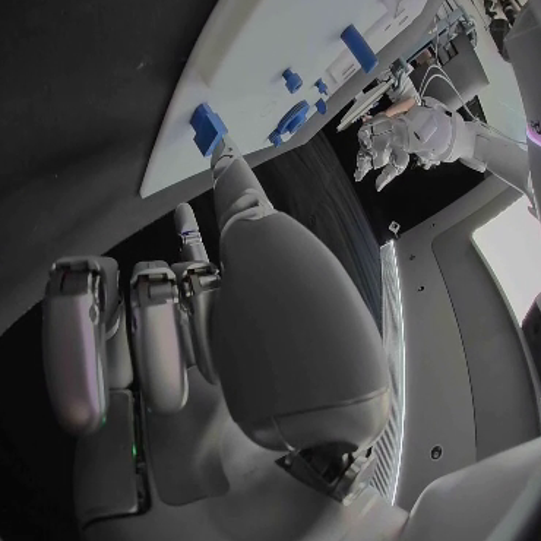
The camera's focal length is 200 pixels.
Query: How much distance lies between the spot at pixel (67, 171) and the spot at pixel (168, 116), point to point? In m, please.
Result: Straight line: 0.069 meters.
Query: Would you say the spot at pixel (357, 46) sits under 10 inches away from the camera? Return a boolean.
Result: True
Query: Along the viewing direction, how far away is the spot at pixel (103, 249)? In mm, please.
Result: It's 183 millimeters away.
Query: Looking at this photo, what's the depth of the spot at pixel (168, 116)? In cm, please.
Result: Roughly 9.8 centimeters from the viewpoint.
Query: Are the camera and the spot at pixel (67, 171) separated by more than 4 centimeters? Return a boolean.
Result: True
